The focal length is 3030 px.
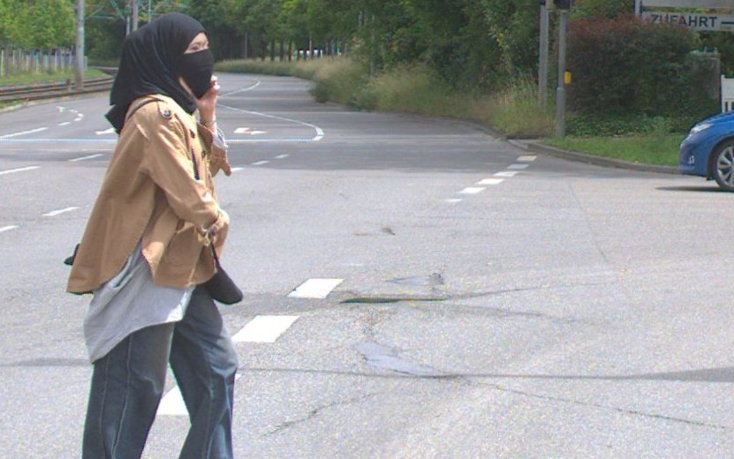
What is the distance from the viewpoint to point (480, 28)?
74960mm

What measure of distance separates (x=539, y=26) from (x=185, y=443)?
49109mm

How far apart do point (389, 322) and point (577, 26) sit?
41.9 m

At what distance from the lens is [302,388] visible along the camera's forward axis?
543 inches

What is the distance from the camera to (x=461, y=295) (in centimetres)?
1935

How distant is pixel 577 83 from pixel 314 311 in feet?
124

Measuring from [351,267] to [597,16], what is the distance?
33.6 m

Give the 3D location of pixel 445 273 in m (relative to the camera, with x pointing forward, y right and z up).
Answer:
(21.12, 0.55, -0.30)

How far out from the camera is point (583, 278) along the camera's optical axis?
20857mm

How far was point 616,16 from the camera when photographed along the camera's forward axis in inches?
2161

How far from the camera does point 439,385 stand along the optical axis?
1417 centimetres

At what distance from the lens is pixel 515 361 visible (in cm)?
1508

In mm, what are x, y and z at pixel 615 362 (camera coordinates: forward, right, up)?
(15117, 1241, -663)

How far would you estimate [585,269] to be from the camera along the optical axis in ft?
71.7

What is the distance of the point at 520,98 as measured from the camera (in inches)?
2552

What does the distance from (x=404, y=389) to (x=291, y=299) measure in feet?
14.7

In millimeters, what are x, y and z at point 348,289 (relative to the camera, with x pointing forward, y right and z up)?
(19293, -117, -378)

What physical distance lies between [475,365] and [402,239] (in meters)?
10.1
